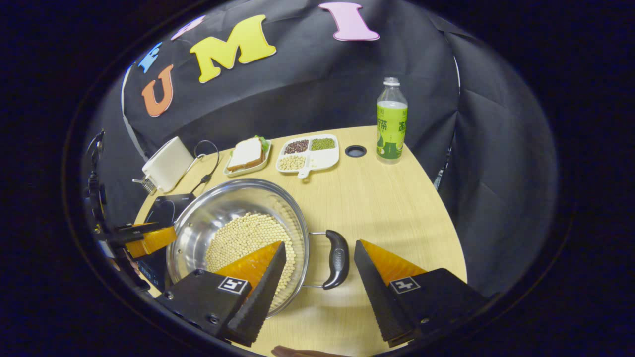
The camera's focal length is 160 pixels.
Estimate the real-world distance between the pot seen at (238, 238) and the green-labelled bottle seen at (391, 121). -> Just about 37.5 cm.
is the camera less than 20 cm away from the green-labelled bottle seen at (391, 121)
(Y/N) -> N.
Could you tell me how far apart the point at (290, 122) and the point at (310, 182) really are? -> Around 38.7 cm.
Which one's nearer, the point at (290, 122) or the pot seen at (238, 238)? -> Going with the pot seen at (238, 238).
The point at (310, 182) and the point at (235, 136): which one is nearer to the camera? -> Closer: the point at (310, 182)
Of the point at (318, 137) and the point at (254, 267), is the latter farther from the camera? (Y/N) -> N.
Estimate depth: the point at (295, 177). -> Around 36.7 cm.
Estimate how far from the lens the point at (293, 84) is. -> It's roughly 47.6 cm from the lens.
